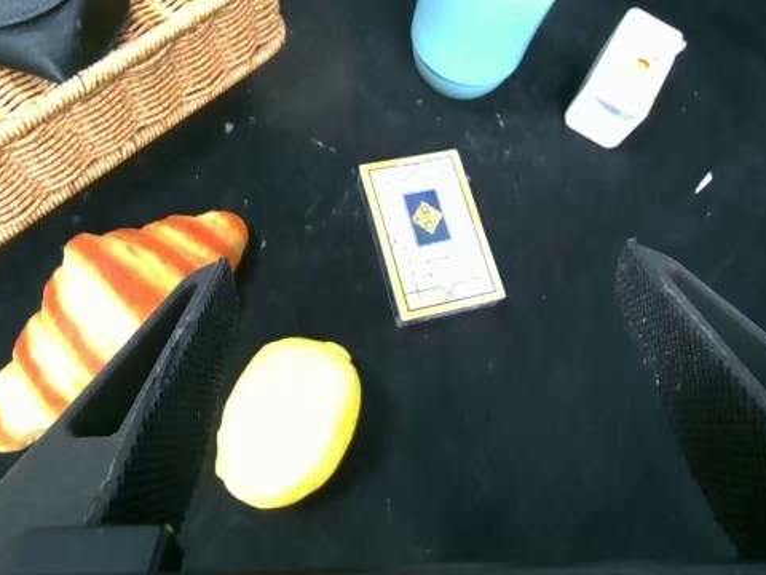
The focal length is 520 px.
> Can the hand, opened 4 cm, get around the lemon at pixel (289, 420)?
No
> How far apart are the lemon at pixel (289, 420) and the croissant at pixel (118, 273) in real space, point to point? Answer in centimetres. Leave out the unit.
10.4
